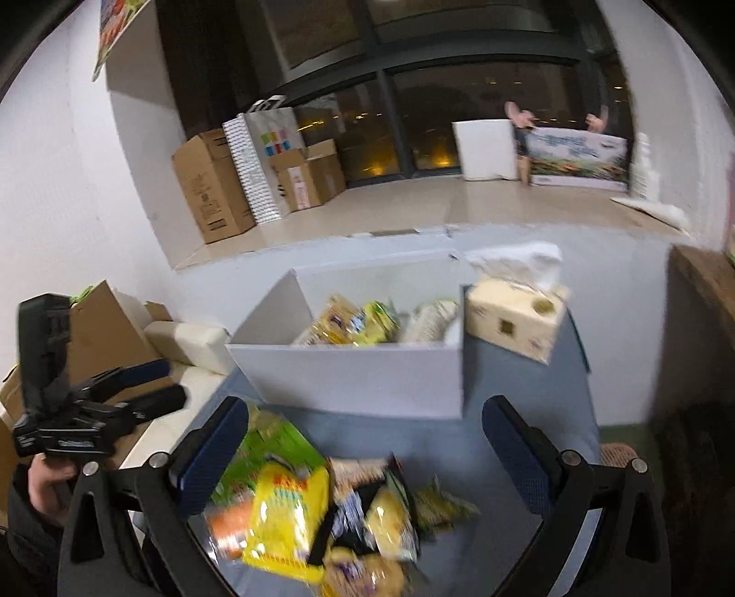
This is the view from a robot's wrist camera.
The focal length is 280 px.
What's the depth to the tissue pack at (514, 316), in cm? Answer in JSON. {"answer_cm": 32}
camera to the spot at (500, 99) distance pls
(in cm) Answer in JSON. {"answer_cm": 63}
distance camera the spot at (507, 320)
(in cm) Answer in JSON. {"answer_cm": 33}
Depth of the spot at (548, 401) from the viewer, in cm? Answer in JSON. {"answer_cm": 27}
How far from the camera would you say the spot at (363, 192) is, in cm? Answer in JSON. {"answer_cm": 87}
I need the actual distance from the tissue pack at (514, 316) to the spot at (481, 121), not the on-screen one. (in cm) Answer in JSON. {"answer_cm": 59}
In terms of distance from the camera, does the spot at (455, 550) exceed the spot at (481, 121)? Answer in JSON. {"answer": false}
